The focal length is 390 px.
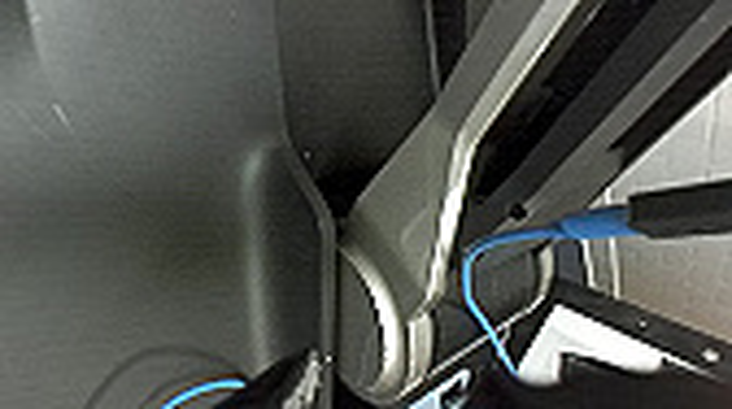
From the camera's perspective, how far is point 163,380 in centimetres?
22.8

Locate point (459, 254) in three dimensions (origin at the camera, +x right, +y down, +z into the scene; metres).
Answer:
(0.054, 0.021, 0.212)

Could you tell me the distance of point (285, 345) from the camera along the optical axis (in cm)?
26.6

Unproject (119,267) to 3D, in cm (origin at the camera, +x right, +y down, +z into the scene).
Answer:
(-12.7, 2.8, 20.5)

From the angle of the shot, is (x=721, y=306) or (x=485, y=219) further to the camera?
(x=721, y=306)

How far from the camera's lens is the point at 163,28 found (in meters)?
0.200

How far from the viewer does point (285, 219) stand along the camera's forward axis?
0.242 metres

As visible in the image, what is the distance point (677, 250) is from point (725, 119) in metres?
0.593

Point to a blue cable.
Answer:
(468, 271)

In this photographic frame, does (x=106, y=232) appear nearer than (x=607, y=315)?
Yes

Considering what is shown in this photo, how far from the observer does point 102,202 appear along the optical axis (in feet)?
0.641

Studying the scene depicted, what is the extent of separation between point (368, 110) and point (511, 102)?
0.531 ft

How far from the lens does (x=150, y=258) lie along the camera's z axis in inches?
8.40

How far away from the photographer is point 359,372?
0.839ft

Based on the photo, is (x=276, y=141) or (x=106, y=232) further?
(x=276, y=141)

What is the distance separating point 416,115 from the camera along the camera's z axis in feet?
1.196

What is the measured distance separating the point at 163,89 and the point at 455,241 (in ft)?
0.570

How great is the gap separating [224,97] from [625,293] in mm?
1962
